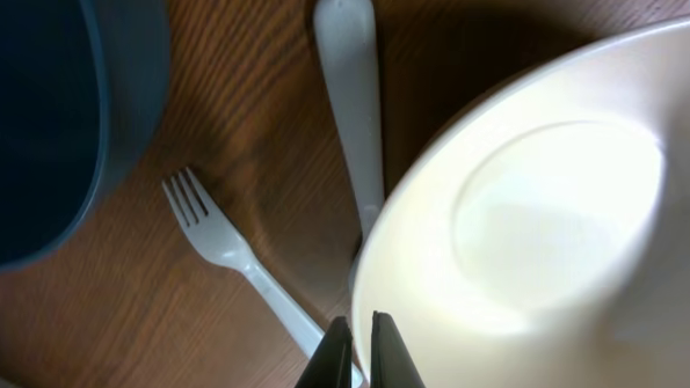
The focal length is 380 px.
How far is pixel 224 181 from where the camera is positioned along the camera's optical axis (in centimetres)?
17.9

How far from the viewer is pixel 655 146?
0.142m

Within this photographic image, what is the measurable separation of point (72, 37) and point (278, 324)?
0.170 meters

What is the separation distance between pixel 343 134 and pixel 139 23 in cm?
8.0

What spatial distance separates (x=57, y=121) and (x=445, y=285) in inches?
7.71

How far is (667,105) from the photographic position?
129 mm

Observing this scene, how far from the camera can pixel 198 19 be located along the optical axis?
0.148m

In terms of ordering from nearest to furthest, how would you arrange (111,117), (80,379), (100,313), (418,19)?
1. (111,117)
2. (418,19)
3. (100,313)
4. (80,379)

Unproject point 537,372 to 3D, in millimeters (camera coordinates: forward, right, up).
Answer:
(175, 92, -85)

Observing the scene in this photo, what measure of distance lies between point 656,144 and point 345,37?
0.126 metres

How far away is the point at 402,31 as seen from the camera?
0.458ft

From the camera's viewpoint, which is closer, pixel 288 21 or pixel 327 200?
pixel 288 21

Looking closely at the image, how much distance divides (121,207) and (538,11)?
20.7 centimetres

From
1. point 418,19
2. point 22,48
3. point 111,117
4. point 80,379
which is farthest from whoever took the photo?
point 80,379

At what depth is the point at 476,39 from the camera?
13.7 centimetres

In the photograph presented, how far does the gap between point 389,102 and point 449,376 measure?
0.118 metres

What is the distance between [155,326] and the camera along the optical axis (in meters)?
0.232

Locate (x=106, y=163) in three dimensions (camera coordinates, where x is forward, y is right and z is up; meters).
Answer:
(0.105, -0.066, 0.008)

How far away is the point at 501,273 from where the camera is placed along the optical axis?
0.177 meters

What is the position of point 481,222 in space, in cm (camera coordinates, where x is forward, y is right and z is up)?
(16.7, 6.1, -1.3)

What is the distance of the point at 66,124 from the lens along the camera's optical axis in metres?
0.175

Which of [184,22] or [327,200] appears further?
[327,200]
